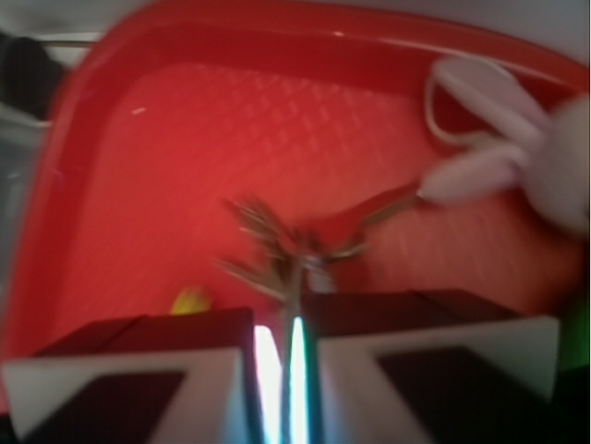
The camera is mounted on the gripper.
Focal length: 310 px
If you stretched a string from the bunny at pixel (517, 149) straight to the spot at (229, 209), how long would it be? Roughly is fine. Tell me briefly.
Answer: Somewhere around 9 cm.
Would you say the keys at pixel (287, 244) is behind the spot at (132, 175), depth-wise, from the camera's view?
Answer: no
closer one? the bunny at pixel (517, 149) / the spot at (252, 123)
Answer in a sentence.
Answer: That's the bunny at pixel (517, 149).
